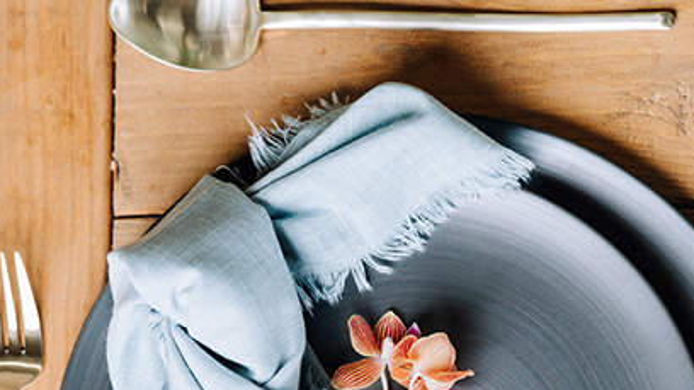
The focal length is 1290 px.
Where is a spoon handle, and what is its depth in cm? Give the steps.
Location: (468, 21)
Edge pixels: (261, 21), (672, 24)
Size in the image = sqrt((672 - 261)^2 + (24 - 21)^2) = 411 px
True size ≈ 15.6 cm
Distance = focal length * true size / size in the image = 1290 * 15.6 / 411 = 49.0 cm
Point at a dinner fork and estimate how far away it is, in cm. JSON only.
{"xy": [5, 375], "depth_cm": 49.5}
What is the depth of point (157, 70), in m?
0.497
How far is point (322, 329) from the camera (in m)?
0.480
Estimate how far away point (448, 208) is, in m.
0.469
